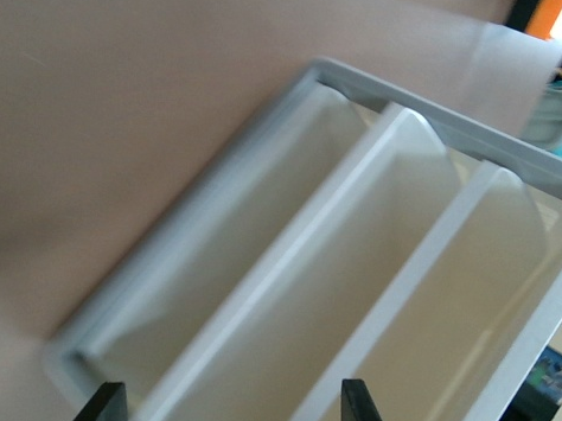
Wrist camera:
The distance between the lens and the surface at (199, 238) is 299 millimeters.
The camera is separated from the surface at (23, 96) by 193 millimeters.
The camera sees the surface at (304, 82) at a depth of 323 millimeters.
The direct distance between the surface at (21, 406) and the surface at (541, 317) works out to 322 millimeters.
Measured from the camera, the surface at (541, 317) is 227 millimeters away.
